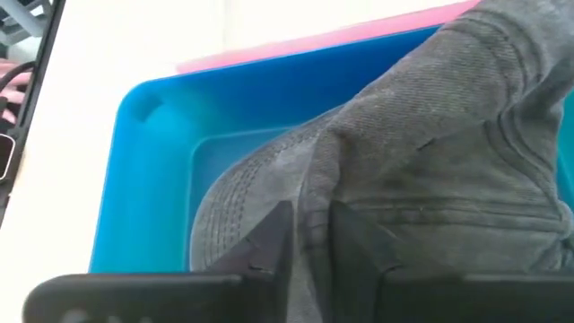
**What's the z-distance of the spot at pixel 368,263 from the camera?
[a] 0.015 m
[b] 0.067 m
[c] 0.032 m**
b

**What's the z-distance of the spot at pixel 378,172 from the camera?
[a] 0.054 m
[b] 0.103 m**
b

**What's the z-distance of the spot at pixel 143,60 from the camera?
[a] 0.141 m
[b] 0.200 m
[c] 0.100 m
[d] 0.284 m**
d

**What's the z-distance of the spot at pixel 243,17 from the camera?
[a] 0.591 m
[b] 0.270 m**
b

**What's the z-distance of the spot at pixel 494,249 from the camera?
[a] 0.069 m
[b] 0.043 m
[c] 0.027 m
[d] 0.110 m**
d

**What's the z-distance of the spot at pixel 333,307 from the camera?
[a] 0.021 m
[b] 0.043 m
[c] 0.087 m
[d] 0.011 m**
c

